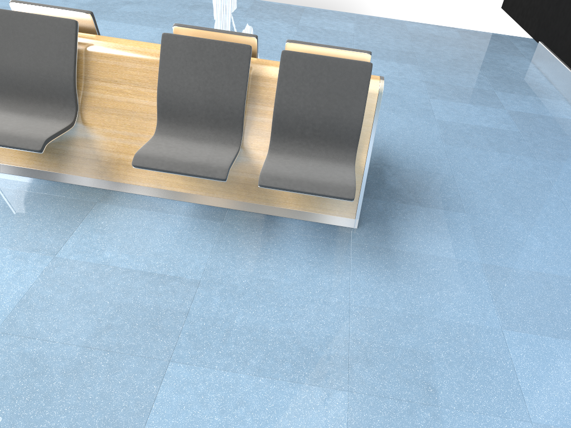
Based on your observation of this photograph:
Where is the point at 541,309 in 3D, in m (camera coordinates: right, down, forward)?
(1.31, 0.48, 2.52)

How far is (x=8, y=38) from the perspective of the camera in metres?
2.72

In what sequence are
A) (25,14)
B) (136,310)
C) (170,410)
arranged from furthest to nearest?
1. (25,14)
2. (136,310)
3. (170,410)

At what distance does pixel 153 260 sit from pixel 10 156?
1.23 m

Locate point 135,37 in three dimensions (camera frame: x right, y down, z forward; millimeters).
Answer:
(-1619, -1901, 5327)

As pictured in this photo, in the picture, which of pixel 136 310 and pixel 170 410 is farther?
pixel 136 310

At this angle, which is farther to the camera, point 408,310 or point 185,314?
point 408,310

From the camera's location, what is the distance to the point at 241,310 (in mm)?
2294

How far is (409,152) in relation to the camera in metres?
3.80

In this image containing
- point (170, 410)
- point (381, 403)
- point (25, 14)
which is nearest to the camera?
point (170, 410)

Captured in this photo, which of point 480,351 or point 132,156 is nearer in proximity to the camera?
point 480,351

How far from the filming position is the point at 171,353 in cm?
206

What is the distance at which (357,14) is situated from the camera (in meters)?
7.24

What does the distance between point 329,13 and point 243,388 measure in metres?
6.36

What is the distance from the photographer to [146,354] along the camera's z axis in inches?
80.4

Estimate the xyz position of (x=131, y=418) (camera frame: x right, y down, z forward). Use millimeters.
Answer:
(-561, 749, 1807)

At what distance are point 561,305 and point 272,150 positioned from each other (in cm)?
173

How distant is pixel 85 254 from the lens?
2487 millimetres

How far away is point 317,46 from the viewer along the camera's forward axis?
2.78 metres

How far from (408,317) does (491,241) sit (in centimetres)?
93

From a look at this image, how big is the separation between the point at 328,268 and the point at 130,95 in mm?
1482

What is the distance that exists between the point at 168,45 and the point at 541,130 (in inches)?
135

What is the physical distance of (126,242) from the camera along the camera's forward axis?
8.53ft
